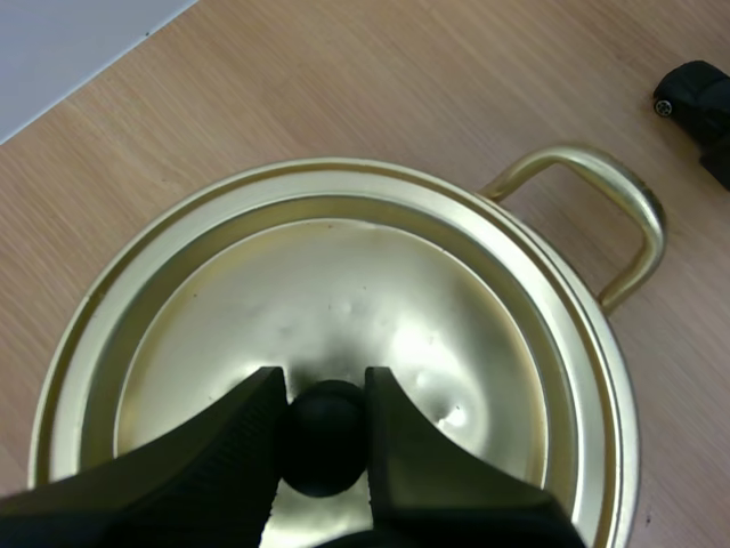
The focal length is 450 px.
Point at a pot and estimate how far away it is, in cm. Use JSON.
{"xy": [495, 324], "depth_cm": 14.7}
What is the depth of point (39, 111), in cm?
23.8
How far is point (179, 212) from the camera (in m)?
0.147
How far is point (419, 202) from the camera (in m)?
0.146
